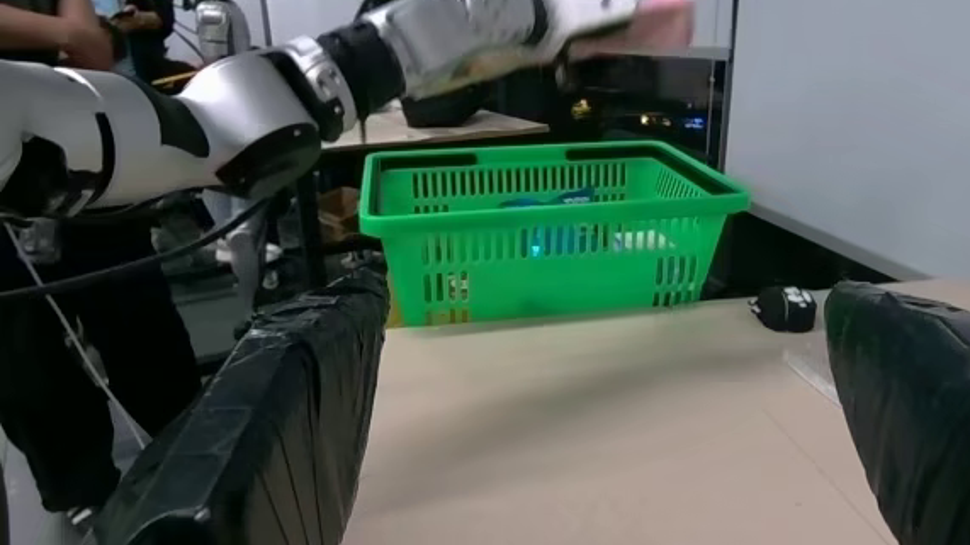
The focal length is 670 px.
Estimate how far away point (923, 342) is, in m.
0.076
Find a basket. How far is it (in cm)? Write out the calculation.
Pixel: (544, 238)
Endpoints: (378, 239), (729, 219)
Apparent span = √((729 - 378)² + (239 - 219)²) = 352 px
Actual span ≈ 34.7 cm
Distance from the camera = focal length × actual span / apparent span = 670 × 34.7 / 352 = 66.0 cm
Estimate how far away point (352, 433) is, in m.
0.083
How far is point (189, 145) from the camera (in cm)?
33.1
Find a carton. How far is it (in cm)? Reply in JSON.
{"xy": [666, 4], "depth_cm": 44.0}
